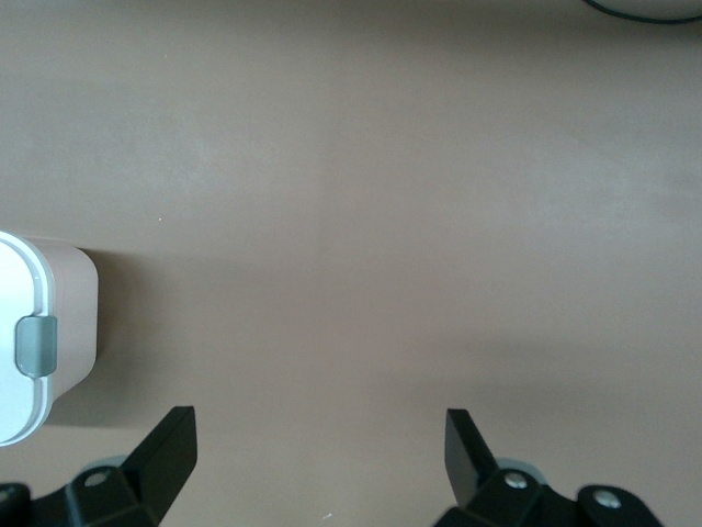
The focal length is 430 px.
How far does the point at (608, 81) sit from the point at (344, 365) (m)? 0.540
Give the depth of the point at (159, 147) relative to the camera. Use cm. 58.1
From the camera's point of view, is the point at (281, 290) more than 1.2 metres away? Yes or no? no
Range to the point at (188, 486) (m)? 0.619
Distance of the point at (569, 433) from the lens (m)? 0.620
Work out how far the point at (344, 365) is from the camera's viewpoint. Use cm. 60.8
